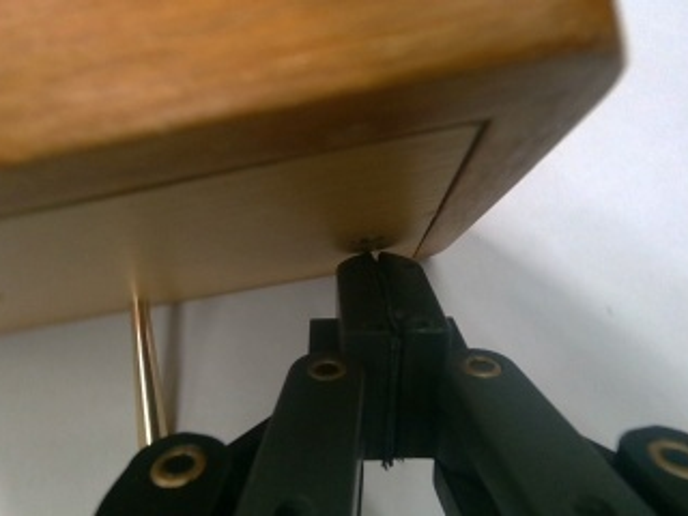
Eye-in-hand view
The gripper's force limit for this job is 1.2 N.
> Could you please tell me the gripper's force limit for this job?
It is 1.2 N.
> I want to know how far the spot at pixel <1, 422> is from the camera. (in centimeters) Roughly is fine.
around 14 cm
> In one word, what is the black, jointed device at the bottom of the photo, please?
Gripper
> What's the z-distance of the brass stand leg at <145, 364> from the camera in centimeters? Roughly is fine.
around 14 cm
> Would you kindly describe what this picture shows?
A black gripper with its jaws closed is close to the panelled side of a brown wooden object, with a thin shiny metal rod sticking out to the left against a pale background.
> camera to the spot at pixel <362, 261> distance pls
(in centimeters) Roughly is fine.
around 10 cm
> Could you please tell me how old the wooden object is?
I'm afraid the photo can't tell me how old the wooden object is.
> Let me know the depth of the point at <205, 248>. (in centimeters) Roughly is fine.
around 8 cm
